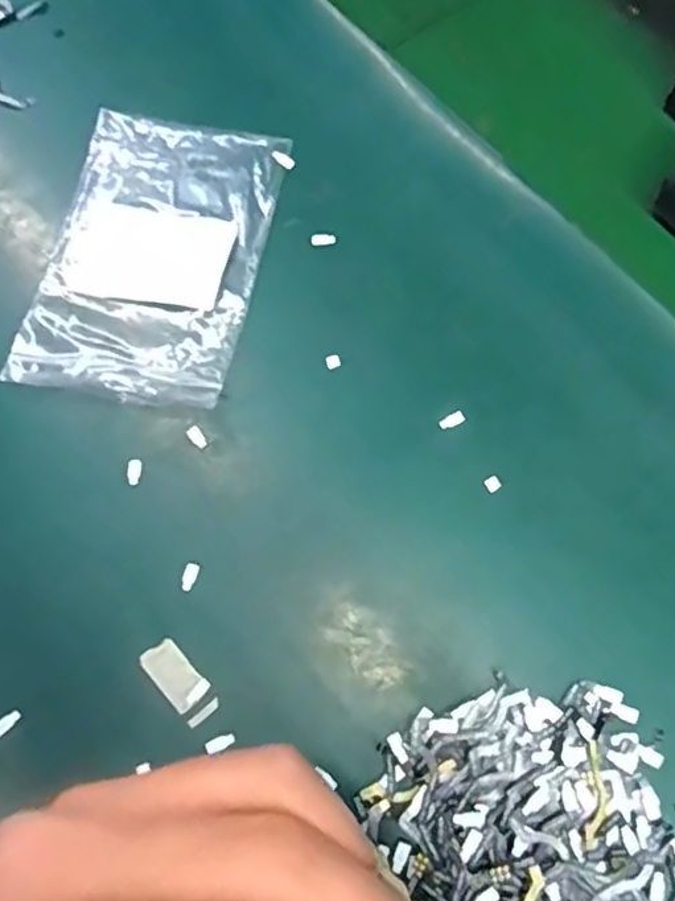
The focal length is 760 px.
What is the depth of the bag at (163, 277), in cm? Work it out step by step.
Edge pixels: (197, 126), (110, 397)
Physical size ≈ 13.7 cm
Apparent size = √((197 − 110)² + (397 − 126)²) = 285 px
Depth = focal length × physical size ÷ apparent size = 760 × 13.7 ÷ 285 = 36.5 cm
